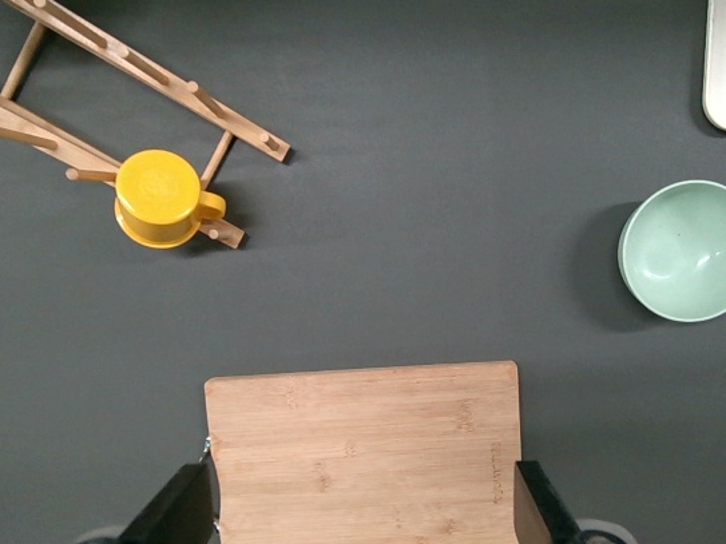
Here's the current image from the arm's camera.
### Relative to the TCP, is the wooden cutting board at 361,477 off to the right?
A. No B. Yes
A.

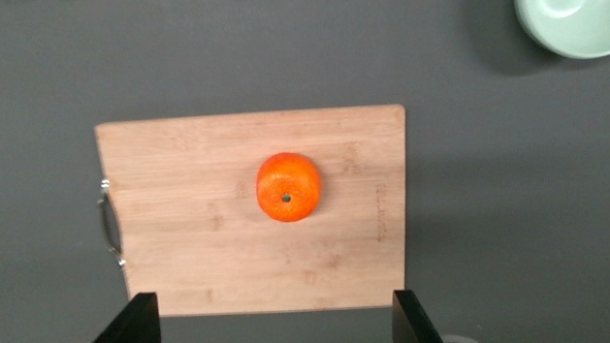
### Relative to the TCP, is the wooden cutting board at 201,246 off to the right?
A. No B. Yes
A.

